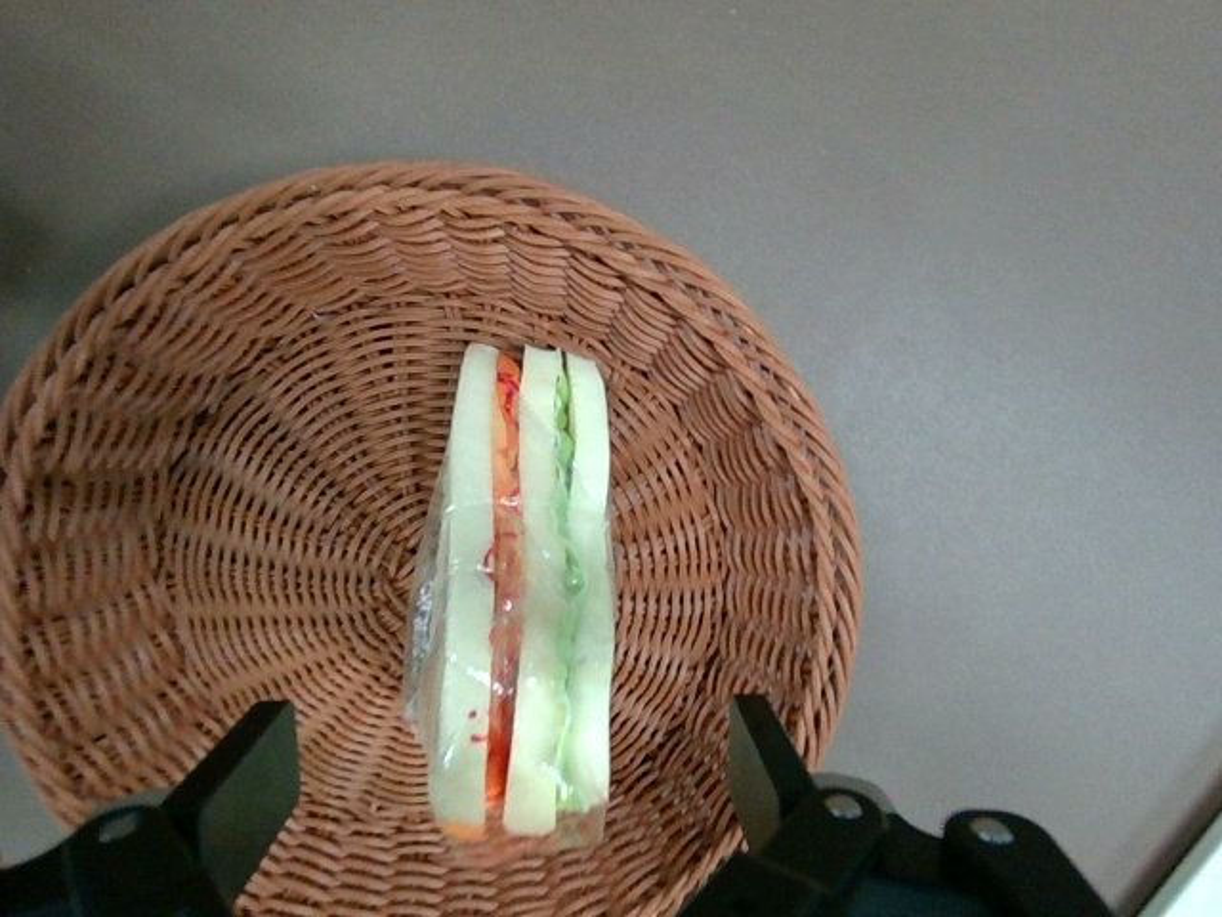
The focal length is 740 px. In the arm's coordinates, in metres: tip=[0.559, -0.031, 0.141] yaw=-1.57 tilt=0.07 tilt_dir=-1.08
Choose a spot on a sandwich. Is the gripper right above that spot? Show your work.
Sandwich: pixel (518, 608)
Spot straight below the gripper: (562, 650)
Error right in the image: about -0.012 m
Error up in the image: about 0.010 m
Image right, in the arm's axes = (cos(yaw), sin(yaw)) = (cos(-1.57), sin(-1.57)) = (0.001, -1.000)
Image up, in the arm's axes = (-sin(yaw), cos(yaw)) = (1.000, 0.001)
Move = error right * image right + error up * image up = -0.012 * (0.001, -1.000) + 0.010 * (1.000, 0.001) = (0.010, 0.012) m
Goal = tip + move = (0.559, -0.031) + (0.010, 0.012) = (0.569, -0.019) m
Distance to move = sqrt(0.010^2 + 0.012^2) = 0.016 m
Lined up (within 0.02 m)? 0.016 < 0.02, so yes
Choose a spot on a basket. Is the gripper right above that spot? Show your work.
Basket: pixel (212, 480)
Spot straight below the gripper: (562, 650)
Error right in the image: about -0.132 m
Error up in the image: about 0.033 m
Image right, in the arm's axes = (cos(yaw), sin(yaw)) = (cos(-1.57), sin(-1.57)) = (0.001, -1.000)
Image up, in the arm's axes = (-sin(yaw), cos(yaw)) = (1.000, 0.001)
Move = error right * image right + error up * image up = -0.132 * (0.001, -1.000) + 0.033 * (1.000, 0.001) = (0.033, 0.132) m
Goal = tip + move = (0.559, -0.031) + (0.033, 0.132) = (0.592, 0.101) m
Distance to move = sqrt(0.033^2 + 0.132^2) = 0.136 m
Lined up (within 0.02 m)? 0.136 >= 0.02, so no
